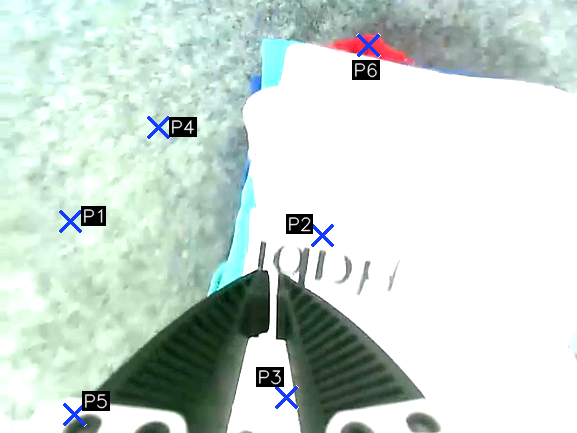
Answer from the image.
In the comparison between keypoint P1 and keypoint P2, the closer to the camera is keypoint P2.
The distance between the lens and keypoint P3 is 0.164 meters.
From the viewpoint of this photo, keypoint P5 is 0.073 meters away.
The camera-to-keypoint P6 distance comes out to 0.204 meters.
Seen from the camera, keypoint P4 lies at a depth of 0.221 meters.
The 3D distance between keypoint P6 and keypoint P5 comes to 0.193 meters.
